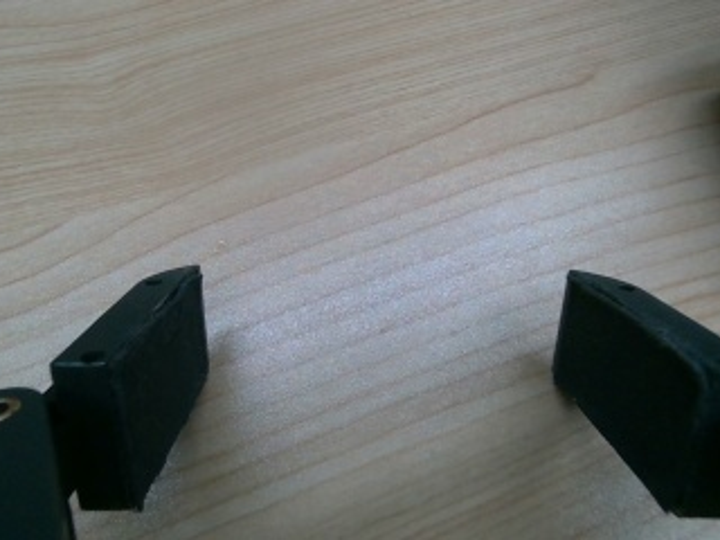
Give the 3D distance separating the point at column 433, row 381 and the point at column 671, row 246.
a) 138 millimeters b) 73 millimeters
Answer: b)
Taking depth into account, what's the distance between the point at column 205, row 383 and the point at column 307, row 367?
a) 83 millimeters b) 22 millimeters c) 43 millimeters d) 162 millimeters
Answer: b)
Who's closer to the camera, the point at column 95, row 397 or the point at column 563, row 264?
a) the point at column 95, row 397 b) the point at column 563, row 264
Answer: a)
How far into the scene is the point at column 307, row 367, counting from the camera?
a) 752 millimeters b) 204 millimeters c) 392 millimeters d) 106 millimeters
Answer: d)
